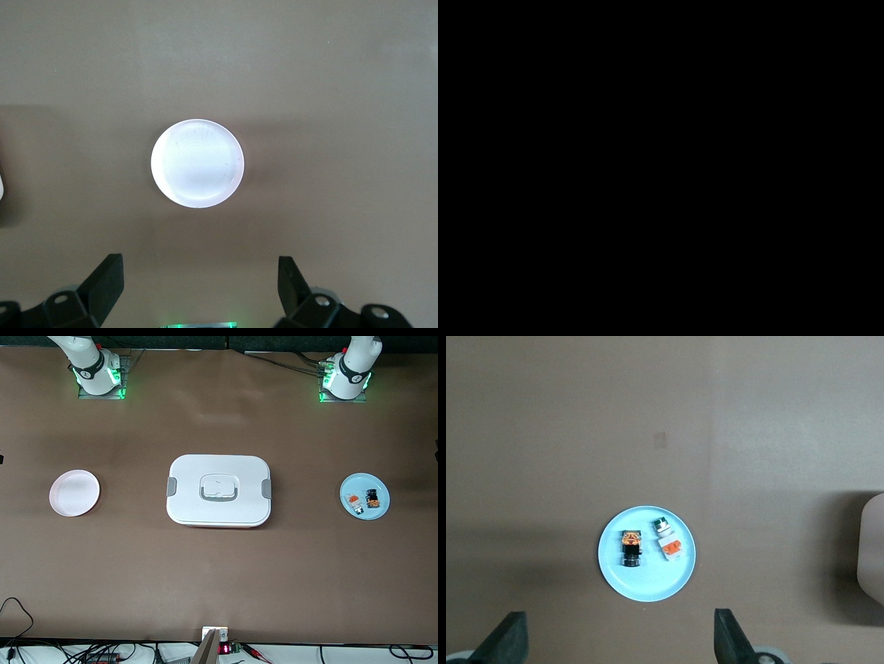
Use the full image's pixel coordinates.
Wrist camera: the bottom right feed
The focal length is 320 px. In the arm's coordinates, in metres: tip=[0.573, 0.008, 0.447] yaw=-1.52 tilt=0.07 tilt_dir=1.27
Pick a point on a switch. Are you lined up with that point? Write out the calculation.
Switch: at (631, 547)
Spot straight below the gripper: (653, 514)
Error right in the picture ≈ -0.042 m
Error up in the picture ≈ -0.059 m
Picture right, in the arm's axes = (cos(yaw), sin(yaw)) = (cos(-1.52), sin(-1.52)) = (0.051, -0.999)
Picture up, in the arm's axes = (-sin(yaw), cos(yaw)) = (0.999, 0.051)
Move = error right × picture right + error up × picture up = -0.042 × (0.051, -0.999) + (-0.059) × (0.999, 0.051) = (-0.061, 0.039) m
New position = tip + move = (0.573, 0.008) + (-0.061, 0.039) = (0.512, 0.047) m
Length of the move = √((-0.061)² + 0.039²) = 0.072 m
Lined up (within 0.02 m)? 0.072 ≥ 0.02, so no
